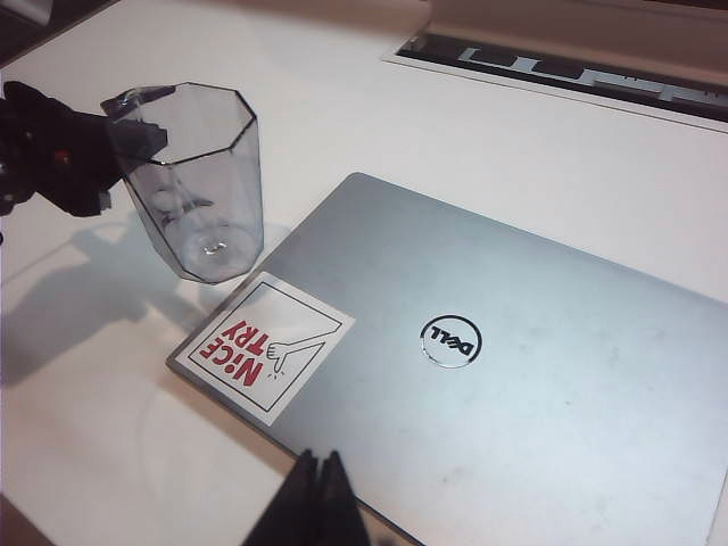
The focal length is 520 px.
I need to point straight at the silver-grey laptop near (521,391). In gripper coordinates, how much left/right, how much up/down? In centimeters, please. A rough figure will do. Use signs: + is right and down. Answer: [+10, +14]
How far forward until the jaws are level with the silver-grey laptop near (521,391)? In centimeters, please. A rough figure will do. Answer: 17
